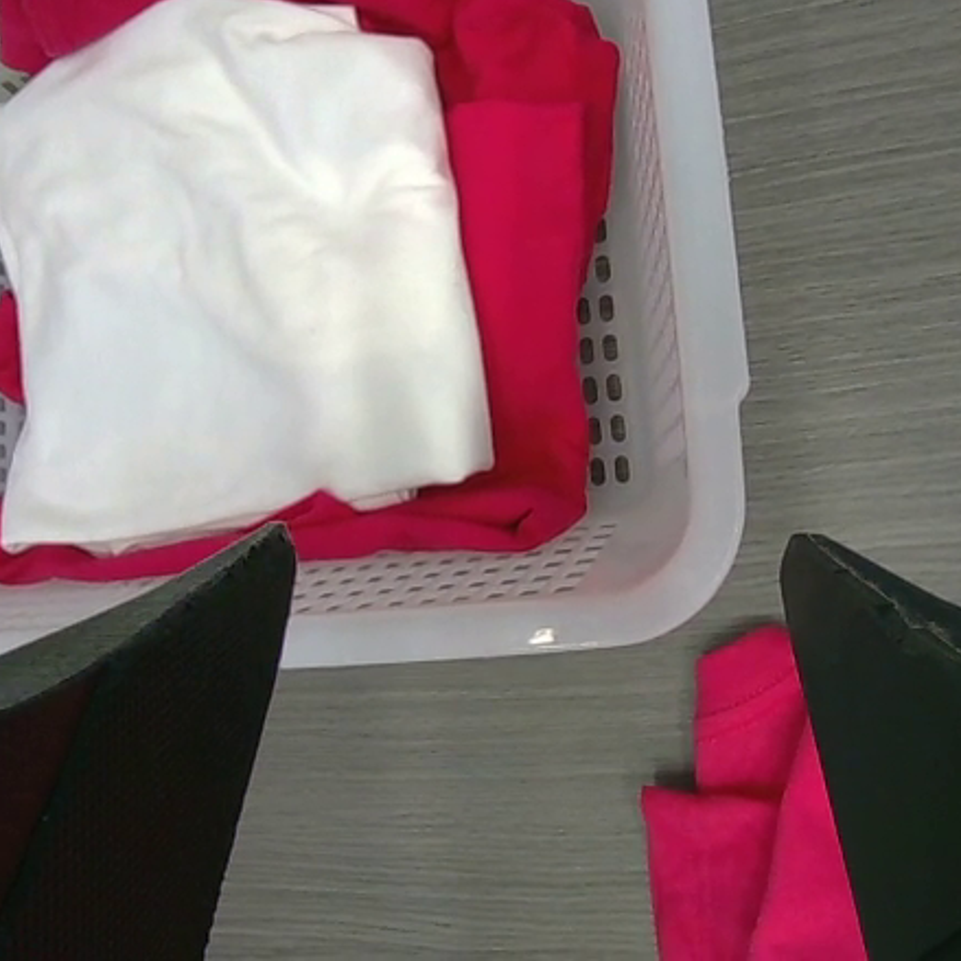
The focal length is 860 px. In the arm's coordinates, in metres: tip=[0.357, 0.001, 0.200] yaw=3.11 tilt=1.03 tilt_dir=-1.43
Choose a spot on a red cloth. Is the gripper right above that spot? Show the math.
Red cloth: pixel (526, 68)
Spot straight below the gripper: (641, 548)
Gap right in the image: about -0.043 m
Gap up in the image: about 0.168 m
Image right, in the arm's axes = (cos(yaw), sin(yaw)) = (cos(3.11), sin(3.11)) = (-1.000, 0.032)
Image up, in the arm's axes = (-sin(yaw), cos(yaw)) = (-0.032, -1.000)
Move = gap right * image right + gap up * image up = -0.043 * (-1.000, 0.032) + 0.168 * (-0.032, -1.000) = (0.038, -0.169) m
New position = tip + move = (0.357, 0.001) + (0.038, -0.169) = (0.395, -0.168) m
Length of the move = sqrt(0.038^2 + (-0.169)^2) = 0.173 m
Lined up (within 0.02 m)? 0.173 >= 0.02, so no
